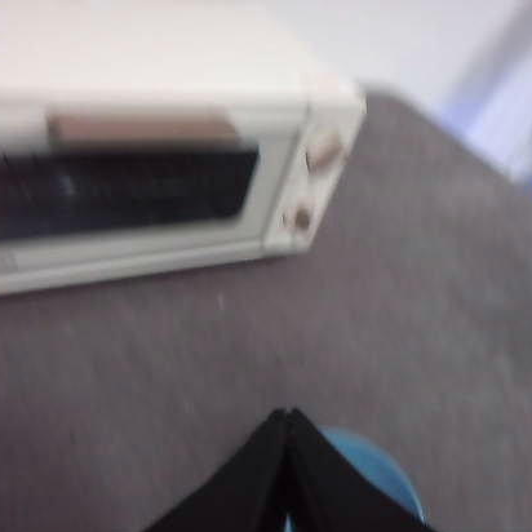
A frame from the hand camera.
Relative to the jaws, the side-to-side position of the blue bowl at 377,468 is 0.067 m to the right.
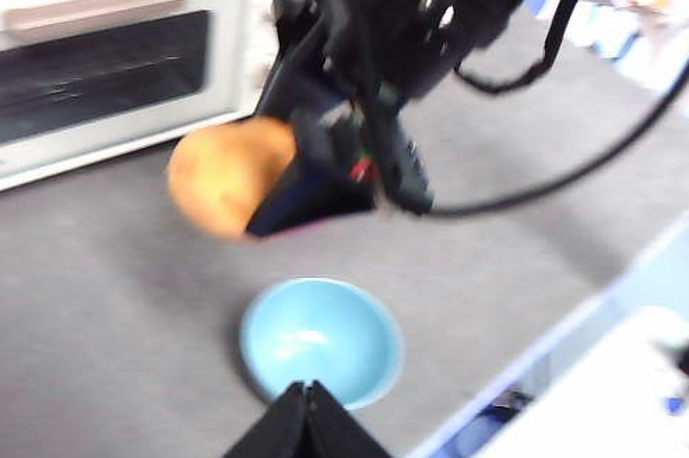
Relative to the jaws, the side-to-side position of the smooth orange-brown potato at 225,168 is 0.044 m to the left.
